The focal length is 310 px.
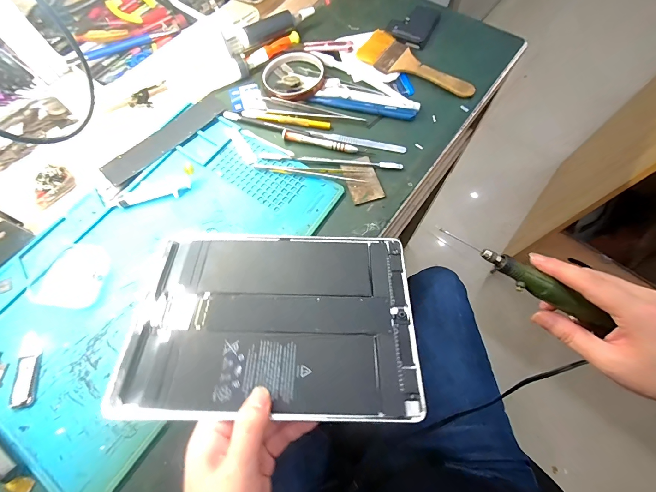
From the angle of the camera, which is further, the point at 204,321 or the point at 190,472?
the point at 204,321

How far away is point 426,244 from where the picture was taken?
113.5 centimetres

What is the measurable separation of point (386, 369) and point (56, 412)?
0.967 ft

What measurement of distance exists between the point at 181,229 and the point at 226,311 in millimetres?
116

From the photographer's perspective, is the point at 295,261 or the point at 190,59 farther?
the point at 190,59

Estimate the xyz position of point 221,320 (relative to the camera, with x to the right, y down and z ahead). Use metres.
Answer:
(-0.097, 0.067, 0.284)

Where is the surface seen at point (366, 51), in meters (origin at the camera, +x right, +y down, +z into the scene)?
(0.052, -0.267, 0.429)

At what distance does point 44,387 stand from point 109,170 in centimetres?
23.2

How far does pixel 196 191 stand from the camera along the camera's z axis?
362 millimetres

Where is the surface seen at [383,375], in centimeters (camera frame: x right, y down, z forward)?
(4.6, 10.7, 26.0)

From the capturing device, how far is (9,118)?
15.91 inches

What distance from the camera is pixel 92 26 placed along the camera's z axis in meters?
0.432

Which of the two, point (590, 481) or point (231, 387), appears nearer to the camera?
point (231, 387)

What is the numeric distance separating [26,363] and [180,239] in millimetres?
176

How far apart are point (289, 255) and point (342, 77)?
0.892 feet

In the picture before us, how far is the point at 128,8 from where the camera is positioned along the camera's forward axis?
459mm

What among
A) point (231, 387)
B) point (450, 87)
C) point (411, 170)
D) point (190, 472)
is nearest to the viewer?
point (190, 472)

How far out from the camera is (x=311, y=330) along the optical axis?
0.279m

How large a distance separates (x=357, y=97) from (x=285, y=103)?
9.4 cm

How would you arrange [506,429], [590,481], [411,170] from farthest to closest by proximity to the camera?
1. [590,481]
2. [506,429]
3. [411,170]

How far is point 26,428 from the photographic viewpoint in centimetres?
27.6

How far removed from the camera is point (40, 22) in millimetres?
438

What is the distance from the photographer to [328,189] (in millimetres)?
360
